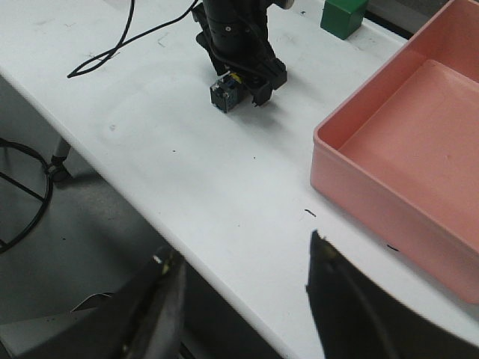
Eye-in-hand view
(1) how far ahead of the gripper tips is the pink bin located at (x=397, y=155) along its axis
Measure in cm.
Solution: 35.3 cm
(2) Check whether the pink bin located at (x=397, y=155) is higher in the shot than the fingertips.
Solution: yes
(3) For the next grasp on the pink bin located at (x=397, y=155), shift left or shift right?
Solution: right
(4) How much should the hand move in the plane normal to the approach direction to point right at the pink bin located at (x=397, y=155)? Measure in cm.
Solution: right: 19.8 cm; down: 7.6 cm
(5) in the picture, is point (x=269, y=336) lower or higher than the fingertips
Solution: lower
